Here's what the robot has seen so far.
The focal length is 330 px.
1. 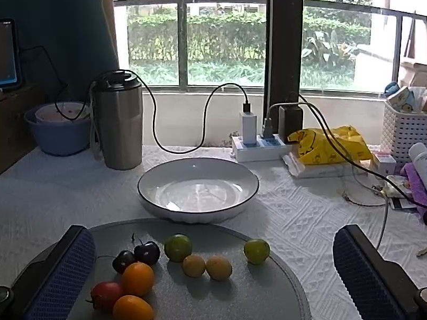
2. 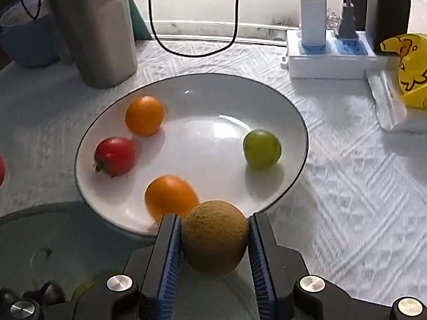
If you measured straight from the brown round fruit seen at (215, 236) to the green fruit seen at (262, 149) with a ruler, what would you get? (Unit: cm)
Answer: Approximately 12.6cm
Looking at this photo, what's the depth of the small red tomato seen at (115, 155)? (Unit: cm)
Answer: Approximately 23.8cm
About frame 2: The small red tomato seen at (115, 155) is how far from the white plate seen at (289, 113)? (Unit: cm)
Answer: Approximately 14.0cm
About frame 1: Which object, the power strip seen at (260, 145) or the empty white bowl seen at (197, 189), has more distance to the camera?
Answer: The power strip
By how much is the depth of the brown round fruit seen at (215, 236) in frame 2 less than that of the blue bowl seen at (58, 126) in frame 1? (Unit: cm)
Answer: 46.5cm
